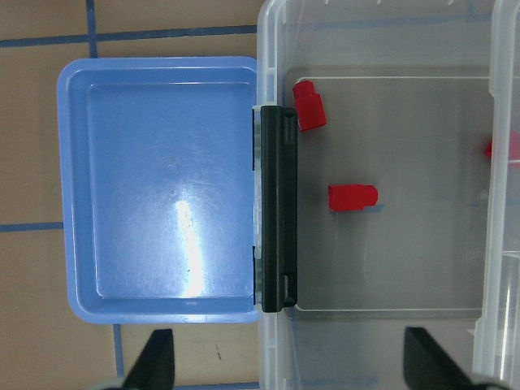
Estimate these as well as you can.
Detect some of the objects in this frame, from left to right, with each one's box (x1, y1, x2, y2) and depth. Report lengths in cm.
blue plastic tray: [58, 58, 256, 323], 49.4 cm
clear plastic bin: [258, 0, 520, 389], 49.2 cm
red plastic block: [292, 80, 327, 132], 45.0 cm
red plastic block: [328, 184, 379, 211], 46.3 cm

